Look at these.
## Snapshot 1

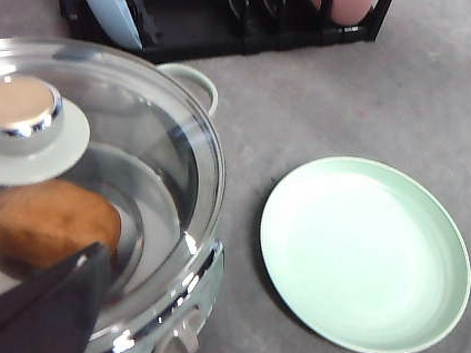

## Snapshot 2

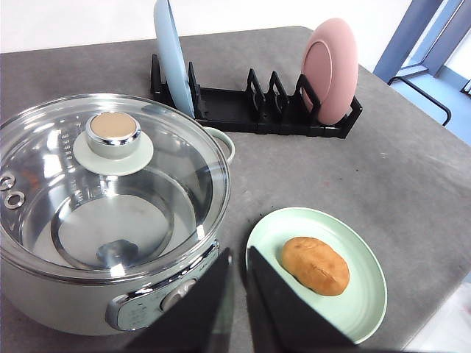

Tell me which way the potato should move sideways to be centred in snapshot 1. right
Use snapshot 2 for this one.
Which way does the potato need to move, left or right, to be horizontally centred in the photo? left
